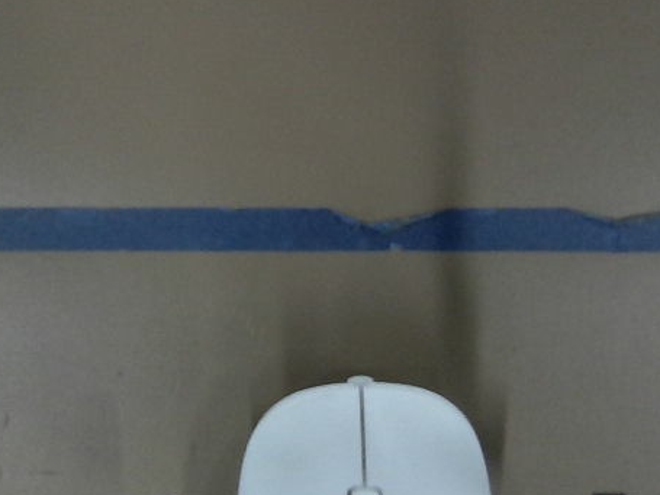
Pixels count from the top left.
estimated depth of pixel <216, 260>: 156 mm.
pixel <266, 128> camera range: 151 mm.
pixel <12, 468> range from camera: 166 mm.
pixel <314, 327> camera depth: 159 mm.
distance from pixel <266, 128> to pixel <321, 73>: 17 mm.
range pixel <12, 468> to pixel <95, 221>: 67 mm.
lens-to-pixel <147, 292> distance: 158 mm.
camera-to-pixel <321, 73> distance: 149 mm.
